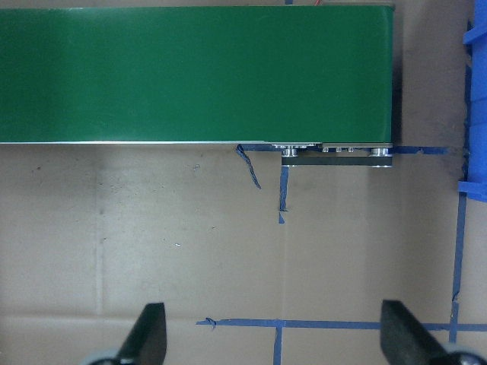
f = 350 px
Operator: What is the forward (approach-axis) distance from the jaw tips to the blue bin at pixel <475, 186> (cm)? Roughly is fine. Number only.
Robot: 27
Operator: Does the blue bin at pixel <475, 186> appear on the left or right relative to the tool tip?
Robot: right
